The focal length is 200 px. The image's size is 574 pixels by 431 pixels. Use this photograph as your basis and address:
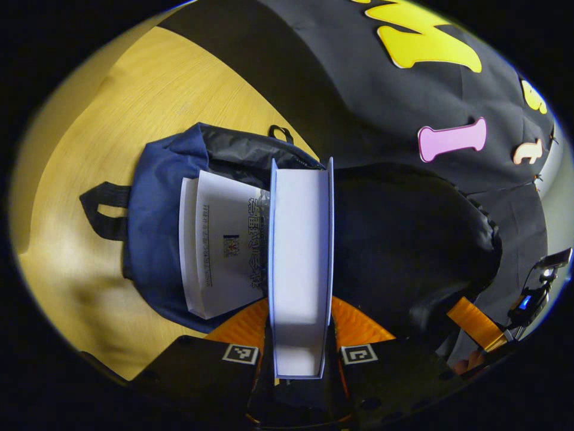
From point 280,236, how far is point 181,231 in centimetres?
11.7

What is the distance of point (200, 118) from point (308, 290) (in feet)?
0.986

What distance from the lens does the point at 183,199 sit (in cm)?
17.5

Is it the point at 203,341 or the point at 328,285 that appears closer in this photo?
the point at 203,341

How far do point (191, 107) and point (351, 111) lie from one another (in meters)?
0.368

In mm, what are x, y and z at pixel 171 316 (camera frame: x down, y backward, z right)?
(120, -145, -126)

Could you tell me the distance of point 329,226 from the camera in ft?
0.368

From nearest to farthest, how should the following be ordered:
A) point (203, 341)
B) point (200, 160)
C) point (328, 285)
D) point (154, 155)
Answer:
point (203, 341) < point (328, 285) < point (154, 155) < point (200, 160)

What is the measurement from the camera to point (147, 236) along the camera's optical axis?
14.9 cm

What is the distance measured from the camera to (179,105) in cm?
20.2

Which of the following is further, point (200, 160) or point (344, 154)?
point (344, 154)

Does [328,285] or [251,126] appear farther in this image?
[251,126]

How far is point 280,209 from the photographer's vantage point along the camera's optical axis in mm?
115

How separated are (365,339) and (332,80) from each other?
471 millimetres

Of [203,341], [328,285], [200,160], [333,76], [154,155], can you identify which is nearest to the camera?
[203,341]

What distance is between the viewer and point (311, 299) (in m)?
0.107

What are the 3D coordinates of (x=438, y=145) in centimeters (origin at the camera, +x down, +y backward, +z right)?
(-24.2, -38.8, 44.2)

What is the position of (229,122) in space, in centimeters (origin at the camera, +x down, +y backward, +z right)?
(-19.0, -29.3, -10.7)

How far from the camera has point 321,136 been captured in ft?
1.651

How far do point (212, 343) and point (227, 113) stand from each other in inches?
14.31

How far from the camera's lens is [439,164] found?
0.441 meters

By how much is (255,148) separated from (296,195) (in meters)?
0.149

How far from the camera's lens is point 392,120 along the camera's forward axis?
14.87 inches
